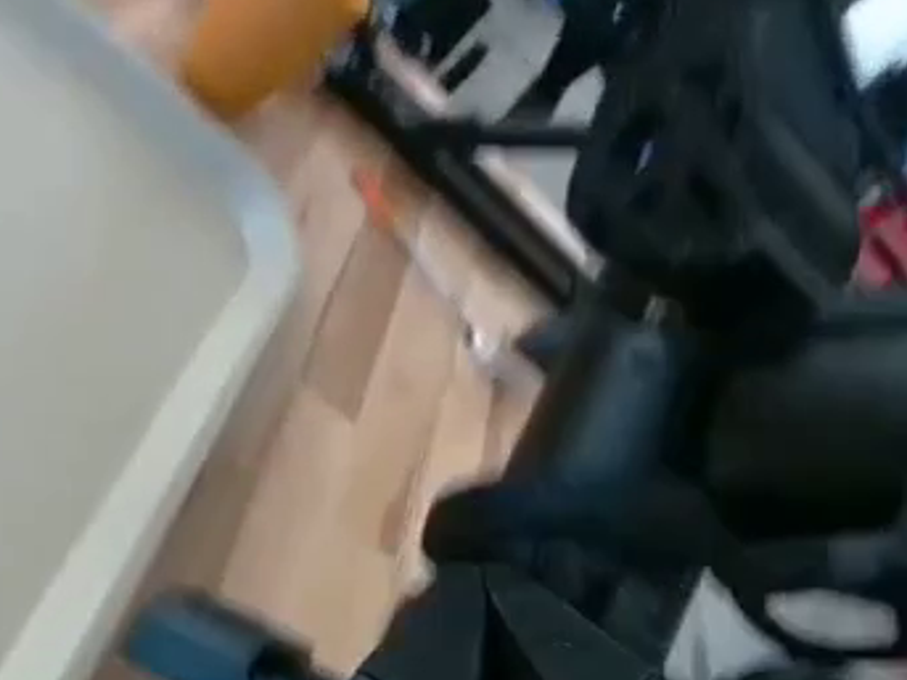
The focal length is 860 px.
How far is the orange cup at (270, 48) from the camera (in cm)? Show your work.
True span ≈ 9.2 cm
Endpoints: (181, 48), (334, 48)
Span in the image = 334 - 181 = 153 px
Distance from the camera = focal length · true span / span in the image = 860 · 9.2 / 153 = 51.7 cm
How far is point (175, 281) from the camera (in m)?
0.412
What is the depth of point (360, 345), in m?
0.499
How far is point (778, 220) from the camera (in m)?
0.196
